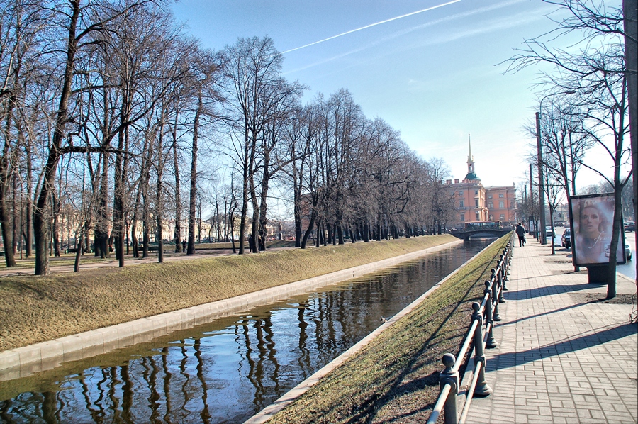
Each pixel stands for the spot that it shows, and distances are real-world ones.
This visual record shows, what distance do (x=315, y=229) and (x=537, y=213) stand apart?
31.9 metres

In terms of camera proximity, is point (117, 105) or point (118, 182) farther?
point (117, 105)

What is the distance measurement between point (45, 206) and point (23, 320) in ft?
15.0

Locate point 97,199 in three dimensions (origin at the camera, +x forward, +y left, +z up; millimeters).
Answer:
(18984, 9043, 506)

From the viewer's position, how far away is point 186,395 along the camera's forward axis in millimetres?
8758

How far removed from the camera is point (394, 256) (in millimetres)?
45344

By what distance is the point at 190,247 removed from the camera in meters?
34.3

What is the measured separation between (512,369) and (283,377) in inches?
194

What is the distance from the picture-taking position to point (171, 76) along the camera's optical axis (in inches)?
808

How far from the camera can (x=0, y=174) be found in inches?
537

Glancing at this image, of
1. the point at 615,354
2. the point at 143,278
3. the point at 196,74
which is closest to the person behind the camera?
the point at 615,354

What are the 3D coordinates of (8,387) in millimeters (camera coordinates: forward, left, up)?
(9539, 6361, -3599)

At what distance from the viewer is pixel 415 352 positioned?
7984 mm

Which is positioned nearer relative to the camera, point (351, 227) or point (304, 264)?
point (304, 264)

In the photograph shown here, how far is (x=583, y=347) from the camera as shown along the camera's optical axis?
7.34 m

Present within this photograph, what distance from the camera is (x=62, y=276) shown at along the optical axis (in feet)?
49.5

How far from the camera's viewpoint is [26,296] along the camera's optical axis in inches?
515

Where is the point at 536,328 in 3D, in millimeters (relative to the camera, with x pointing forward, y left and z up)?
(8969, -4190, -2249)

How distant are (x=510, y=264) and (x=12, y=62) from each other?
21942 millimetres

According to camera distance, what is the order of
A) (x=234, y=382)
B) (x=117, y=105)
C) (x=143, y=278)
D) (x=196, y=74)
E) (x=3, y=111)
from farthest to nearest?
1. (x=117, y=105)
2. (x=196, y=74)
3. (x=143, y=278)
4. (x=3, y=111)
5. (x=234, y=382)

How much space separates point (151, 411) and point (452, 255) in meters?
45.4

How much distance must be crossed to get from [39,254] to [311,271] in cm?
1621
